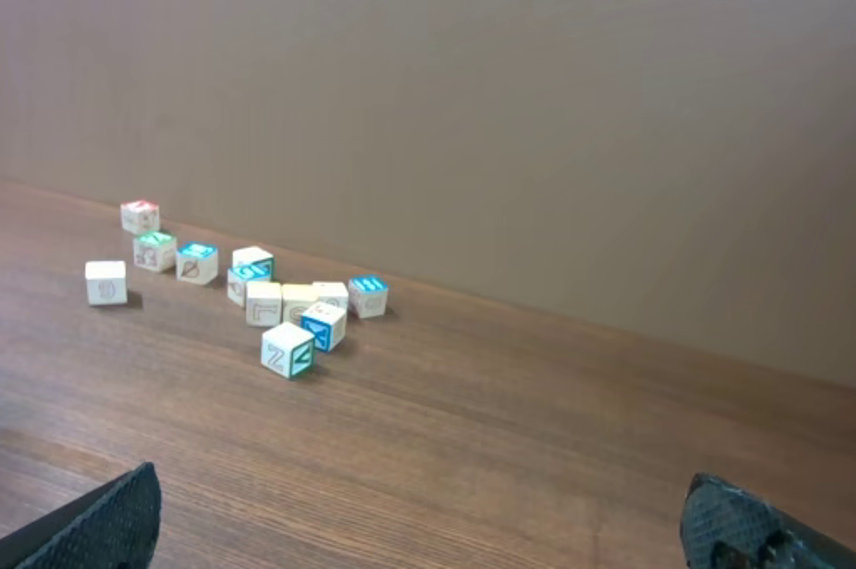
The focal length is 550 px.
A grasp on the pale bird-marked cube at (287, 348) requires a jaw opening of about 4.1 cm.
